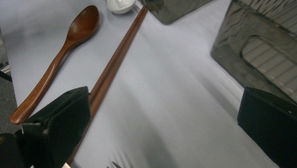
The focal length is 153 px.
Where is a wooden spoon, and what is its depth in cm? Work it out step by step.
Location: (69, 38)
Opposite edges: (10, 120), (98, 9)
Size in pixels = √((98 − 10)² + (120 − 9)²) = 142 px
Real size ≈ 17.8 cm
Depth = focal length × real size / size in pixels = 153 × 17.8 / 142 = 19.2 cm
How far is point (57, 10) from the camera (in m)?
0.261
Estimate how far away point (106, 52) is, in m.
0.207
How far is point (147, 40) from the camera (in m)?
0.211
